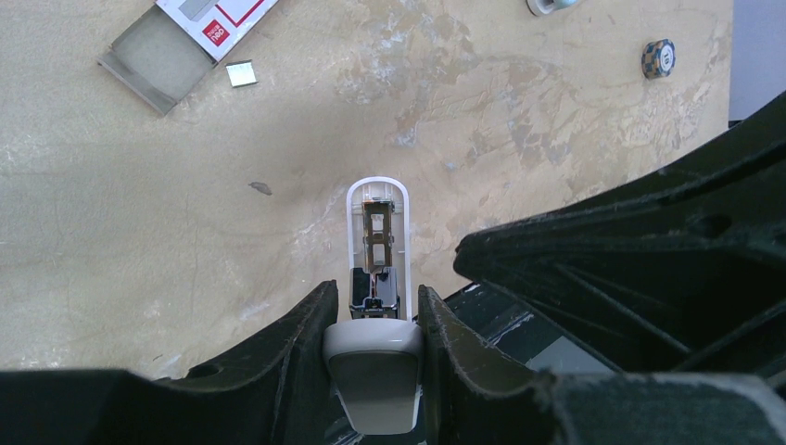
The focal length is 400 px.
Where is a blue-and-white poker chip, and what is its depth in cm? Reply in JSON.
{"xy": [658, 57], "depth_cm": 43.0}
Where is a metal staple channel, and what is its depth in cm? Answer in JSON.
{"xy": [377, 236], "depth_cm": 17.9}
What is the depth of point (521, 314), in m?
0.394
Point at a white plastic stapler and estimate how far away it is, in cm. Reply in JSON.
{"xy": [375, 372], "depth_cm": 11.3}
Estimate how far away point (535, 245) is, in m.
0.132
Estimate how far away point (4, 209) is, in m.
0.187
